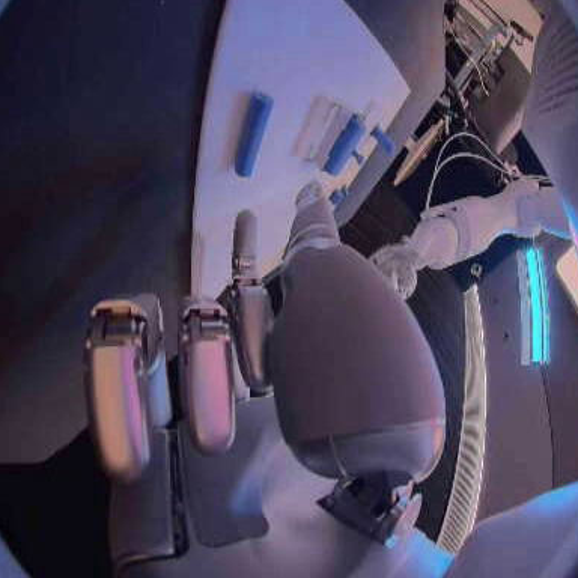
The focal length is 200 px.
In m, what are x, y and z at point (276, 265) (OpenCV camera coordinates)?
(-0.028, -0.042, 0.448)

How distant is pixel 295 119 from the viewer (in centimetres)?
14.8

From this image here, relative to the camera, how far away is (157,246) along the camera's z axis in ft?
0.44

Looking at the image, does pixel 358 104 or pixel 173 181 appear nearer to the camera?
pixel 173 181

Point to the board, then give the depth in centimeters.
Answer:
[286,53], 9.3 centimeters

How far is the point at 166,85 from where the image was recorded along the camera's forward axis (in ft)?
0.21

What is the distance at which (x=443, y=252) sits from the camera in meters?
0.35

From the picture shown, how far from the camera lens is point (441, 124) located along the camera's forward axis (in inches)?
42.19

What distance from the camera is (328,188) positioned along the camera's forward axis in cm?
32.4

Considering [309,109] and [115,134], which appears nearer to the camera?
[115,134]

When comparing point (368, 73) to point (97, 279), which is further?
point (368, 73)

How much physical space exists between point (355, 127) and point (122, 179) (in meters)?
0.20

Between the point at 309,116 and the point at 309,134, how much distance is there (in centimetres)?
1.6

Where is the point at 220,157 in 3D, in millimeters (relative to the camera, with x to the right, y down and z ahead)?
(-47, -73, 123)

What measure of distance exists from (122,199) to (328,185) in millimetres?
293

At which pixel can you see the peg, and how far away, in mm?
[253,131], 109 mm

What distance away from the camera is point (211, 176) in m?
0.13

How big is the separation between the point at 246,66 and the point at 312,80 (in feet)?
0.22

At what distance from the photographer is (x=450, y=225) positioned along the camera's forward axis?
0.34 metres
